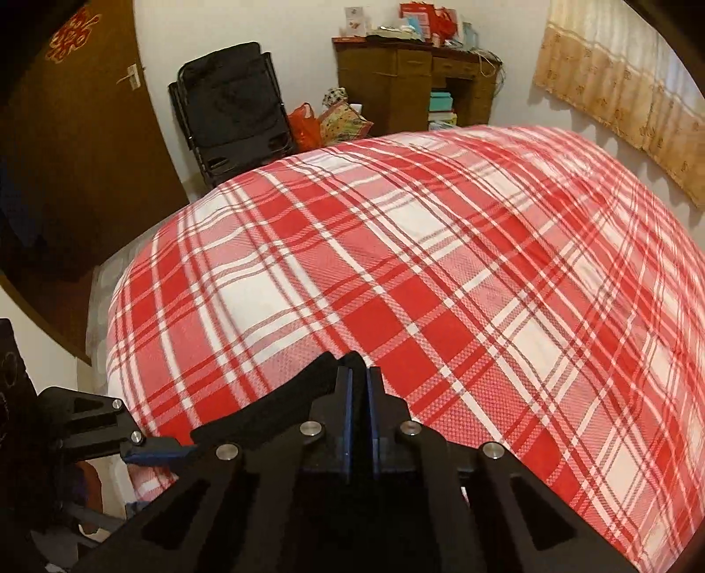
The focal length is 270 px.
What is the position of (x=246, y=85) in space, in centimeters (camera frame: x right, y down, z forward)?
(-60.4, -123.6, 107.0)

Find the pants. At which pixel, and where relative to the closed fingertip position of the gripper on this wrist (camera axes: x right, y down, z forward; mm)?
[282, 405], offset (-41, 21, 12)

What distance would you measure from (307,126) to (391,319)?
159.4cm

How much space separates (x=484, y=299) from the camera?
7.64 inches

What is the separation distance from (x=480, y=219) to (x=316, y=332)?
193mm

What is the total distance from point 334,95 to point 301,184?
1.678 metres

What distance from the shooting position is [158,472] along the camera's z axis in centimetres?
11.5

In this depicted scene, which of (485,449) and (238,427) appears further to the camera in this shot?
(238,427)

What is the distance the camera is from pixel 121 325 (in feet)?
0.583

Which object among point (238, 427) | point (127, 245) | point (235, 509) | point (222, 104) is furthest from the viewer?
point (127, 245)

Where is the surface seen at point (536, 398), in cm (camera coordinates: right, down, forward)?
(13.1, 6.7, 15.2)

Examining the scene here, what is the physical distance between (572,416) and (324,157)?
1.262 feet

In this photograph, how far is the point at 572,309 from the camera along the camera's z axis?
19.1 centimetres

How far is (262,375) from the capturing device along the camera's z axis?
15.7 cm

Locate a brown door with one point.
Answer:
(79,132)

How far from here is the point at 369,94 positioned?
48.80 inches

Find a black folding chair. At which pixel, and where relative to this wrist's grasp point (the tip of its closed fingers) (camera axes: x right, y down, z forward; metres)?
[229,105], offset (-0.695, -1.148, 0.965)

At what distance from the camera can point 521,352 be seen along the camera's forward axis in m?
0.171

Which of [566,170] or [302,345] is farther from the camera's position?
[566,170]

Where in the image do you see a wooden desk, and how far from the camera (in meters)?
[414, 83], 1.095 meters

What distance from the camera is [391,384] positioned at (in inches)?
6.26
